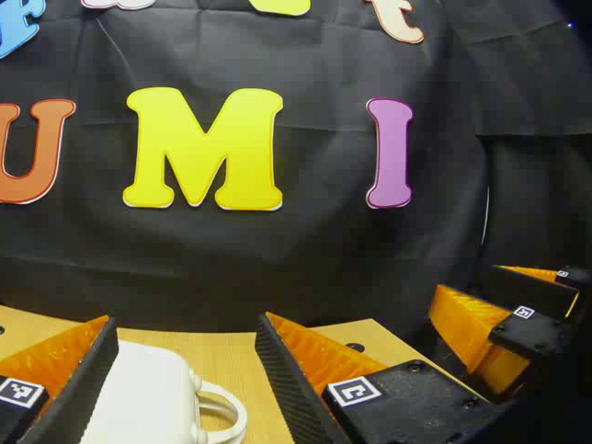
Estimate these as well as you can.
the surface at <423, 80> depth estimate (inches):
29.3
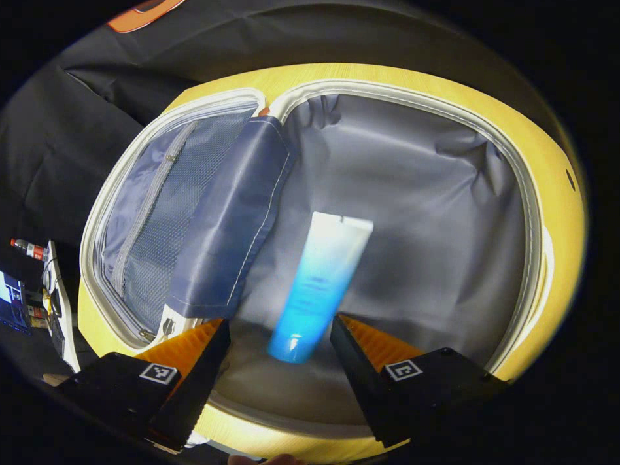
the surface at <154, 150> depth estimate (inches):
7.4
